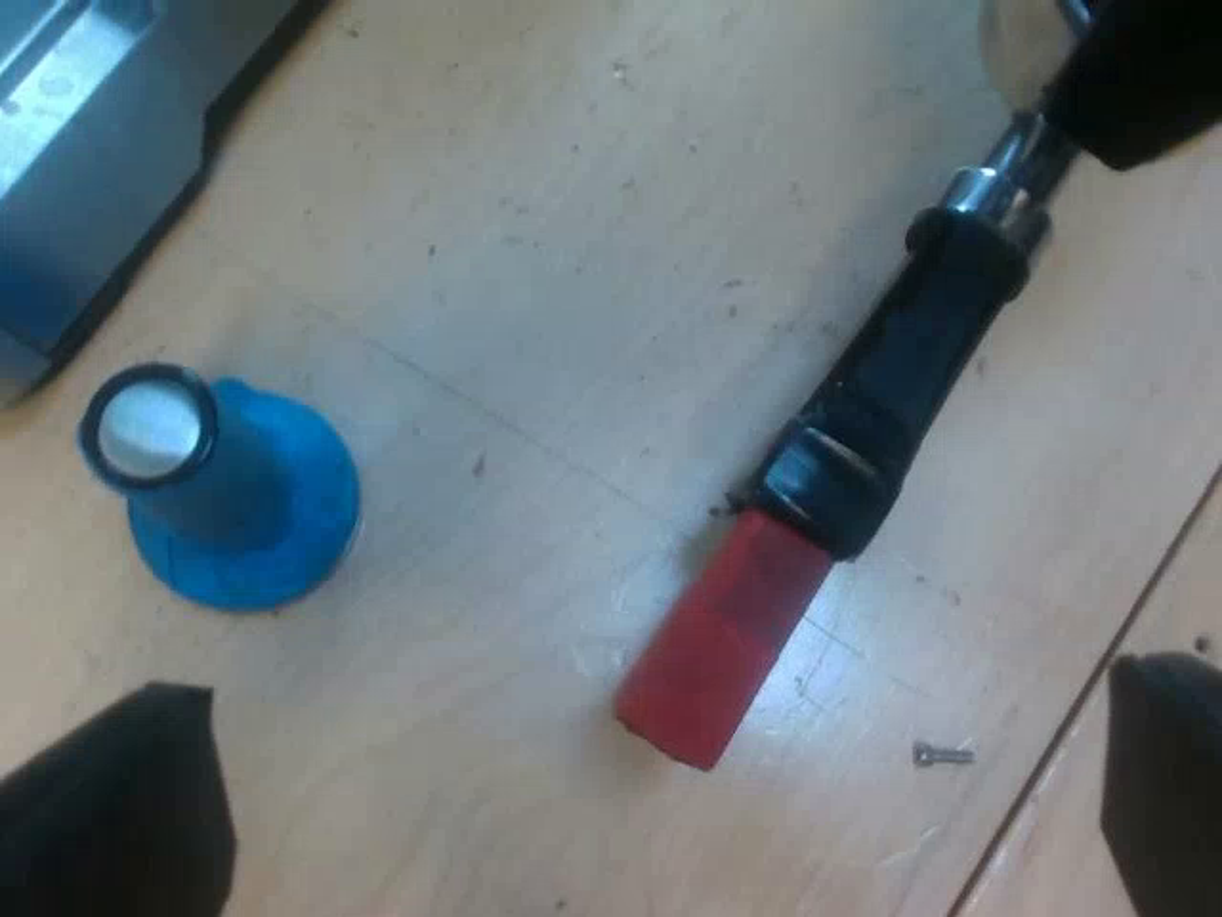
The blue tamper at (235, 478) stays put; if you carried the small screw at (927, 755) there, would you move it right or left across the image? left
The small screw at (927, 755) doesn't move. Which direction in the frame, up or down, does the blue tamper at (235, 478) have to travel to reach it? down
Is the blue tamper at (235, 478) thinner than 0.027 m across? No
